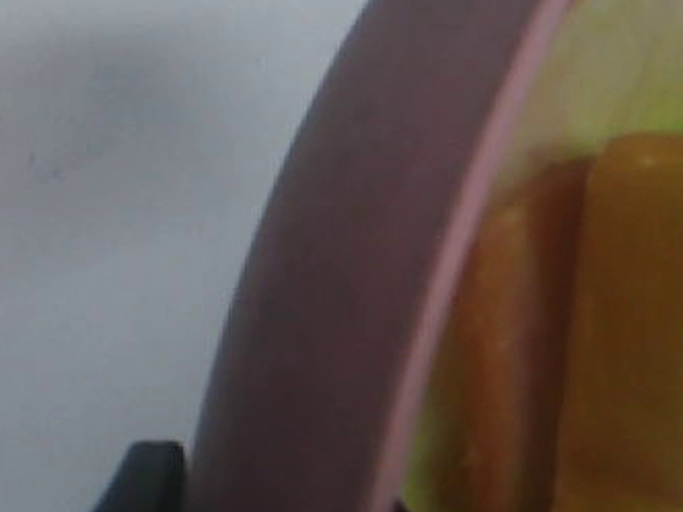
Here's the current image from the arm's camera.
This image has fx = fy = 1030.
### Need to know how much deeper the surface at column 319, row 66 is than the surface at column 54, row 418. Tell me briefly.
The gap is 6.2 cm.

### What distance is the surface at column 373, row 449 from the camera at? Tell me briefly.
About 7.9 cm from the camera.

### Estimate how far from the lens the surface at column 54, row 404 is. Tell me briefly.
The camera is 33.8 cm from the surface at column 54, row 404.

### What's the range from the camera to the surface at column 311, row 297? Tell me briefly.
I'd say 8.5 cm.

